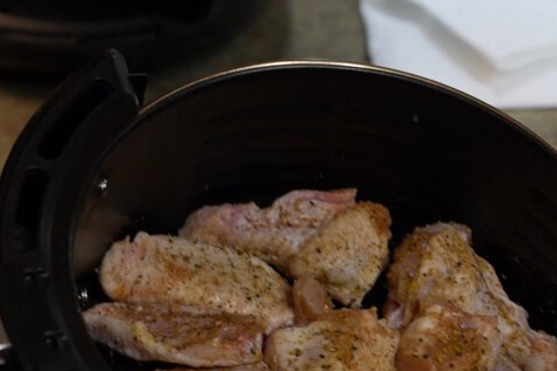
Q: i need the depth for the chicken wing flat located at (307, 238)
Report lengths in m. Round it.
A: 0.78
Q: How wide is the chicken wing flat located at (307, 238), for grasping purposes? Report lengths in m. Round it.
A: 0.04
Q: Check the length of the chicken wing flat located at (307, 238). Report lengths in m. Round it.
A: 0.09
